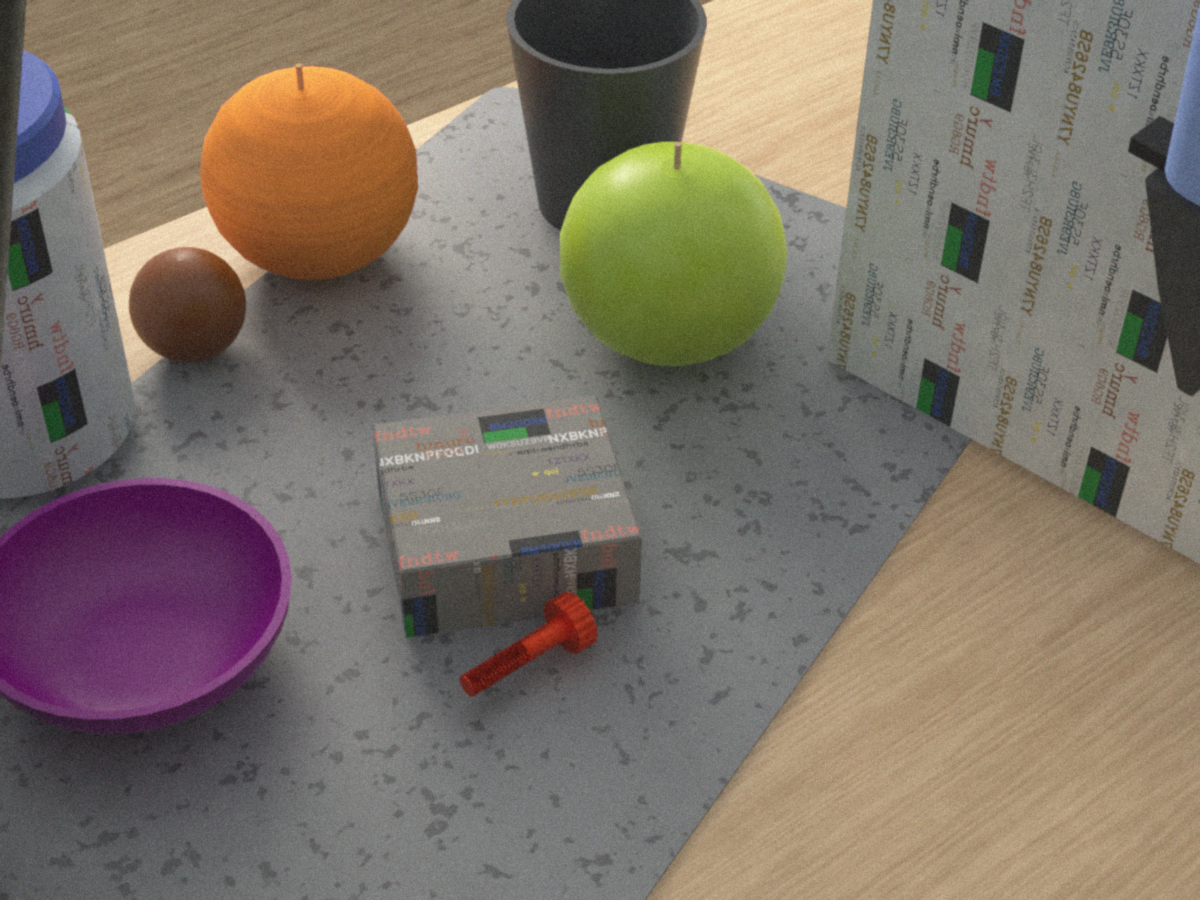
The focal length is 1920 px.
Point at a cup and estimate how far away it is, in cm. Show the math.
Location: (600, 101)
Endpoints: (523, 115), (687, 115)
Size in the image = 687 - 523 = 164 px
True size ~ 6.4 cm
Distance from the camera = focal length * true size / size in the image = 1920 * 6.4 / 164 = 74.9 cm
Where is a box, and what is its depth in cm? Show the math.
Location: (505, 514)
Endpoints: (386, 531), (627, 495)
Size in the image = sqrt((627 - 386)**2 + (531 - 495)**2) = 244 px
True size ~ 7.9 cm
Distance from the camera = focal length * true size / size in the image = 1920 * 7.9 / 244 = 62.2 cm
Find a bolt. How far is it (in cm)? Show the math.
Location: (558, 629)
Endpoints: (463, 689), (589, 610)
Size in the image = sqrt((589 - 463)**2 + (689 - 610)**2) = 149 px
True size ~ 4.8 cm
Distance from the camera = focal length * true size / size in the image = 1920 * 4.8 / 149 = 61.9 cm
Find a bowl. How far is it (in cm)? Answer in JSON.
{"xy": [137, 604], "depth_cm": 62.7}
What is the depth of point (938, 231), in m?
0.65
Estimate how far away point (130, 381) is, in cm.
68.9
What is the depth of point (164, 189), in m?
2.19
